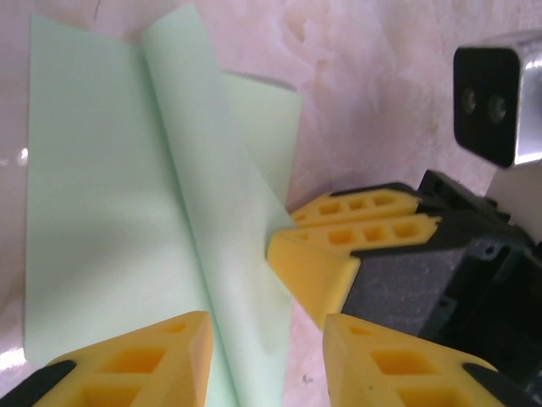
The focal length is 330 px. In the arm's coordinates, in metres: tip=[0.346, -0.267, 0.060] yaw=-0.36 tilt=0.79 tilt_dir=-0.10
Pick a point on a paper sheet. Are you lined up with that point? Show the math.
Paper sheet: at (234, 209)
Spot straight below the gripper: (186, 276)
Offset right in the picture ≈ 0.019 m
Offset up in the picture ≈ 0.023 m
Picture right, in the arm's axes = (cos(yaw), sin(yaw)) = (cos(-0.36), sin(-0.36)) = (0.936, -0.352)
Picture up, in the arm's axes = (-sin(yaw), cos(yaw)) = (0.352, 0.936)
Move = offset right · picture right + offset up · picture up = 0.019 · (0.936, -0.352) + 0.023 · (0.352, 0.936) = (0.026, 0.015) m
Target = tip + move = (0.346, -0.267) + (0.026, 0.015) = (0.372, -0.252) m
Distance to move = √(0.026² + 0.015²) = 0.030 m
Lined up (within 0.02 m)? 0.030 ≥ 0.02, so no
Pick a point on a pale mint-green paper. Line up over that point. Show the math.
Pale mint-green paper: at (113, 267)
Spot straight below the gripper: (186, 276)
Offset right in the picture ≈ -0.024 m
Offset up in the picture ≈ 0.011 m
Picture right, in the arm's axes = (cos(yaw), sin(yaw)) = (cos(-0.36), sin(-0.36)) = (0.936, -0.352)
Picture up, in the arm's axes = (-sin(yaw), cos(yaw)) = (0.352, 0.936)
Move = offset right · picture right + offset up · picture up = -0.024 · (0.936, -0.352) + 0.011 · (0.352, 0.936) = (-0.019, 0.019) m
Target = tip + move = (0.346, -0.267) + (-0.019, 0.019) = (0.327, -0.248) m
Distance to move = √((-0.019)² + 0.019²) = 0.027 m
Lined up already (within 0.02 m)? 0.027 ≥ 0.02, so no
